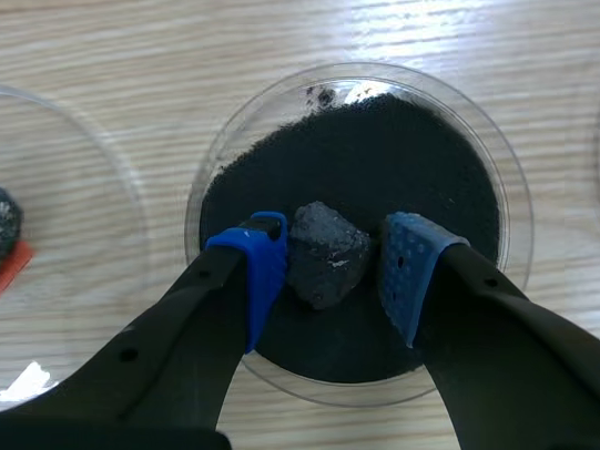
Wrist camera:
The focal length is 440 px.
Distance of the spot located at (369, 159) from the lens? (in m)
Roughly 0.130 m
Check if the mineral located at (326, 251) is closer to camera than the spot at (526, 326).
No
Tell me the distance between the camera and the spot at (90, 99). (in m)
Roughly 0.129 m
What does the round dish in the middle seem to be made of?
It looks like clear plastic or glass.
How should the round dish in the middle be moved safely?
Keep it level and move it slowly so the loose dark powder doesn't spill.
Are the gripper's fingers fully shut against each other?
No, the two fingers are partly open, with a gap between them.
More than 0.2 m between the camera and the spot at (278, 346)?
No
